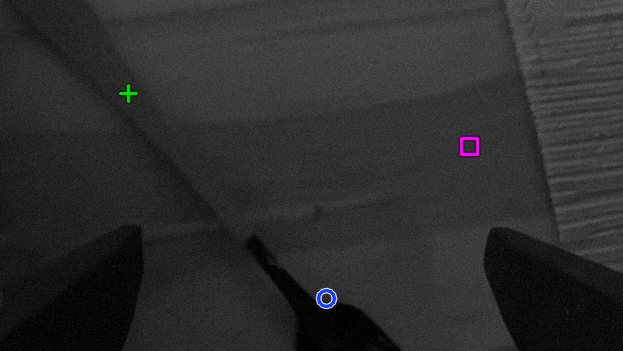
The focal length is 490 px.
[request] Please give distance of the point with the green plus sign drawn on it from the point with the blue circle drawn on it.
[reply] ~0.074 m
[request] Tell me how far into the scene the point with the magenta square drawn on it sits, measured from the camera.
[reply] ~0.138 m
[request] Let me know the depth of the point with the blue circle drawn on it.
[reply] ~0.128 m
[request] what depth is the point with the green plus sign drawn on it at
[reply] ~0.123 m
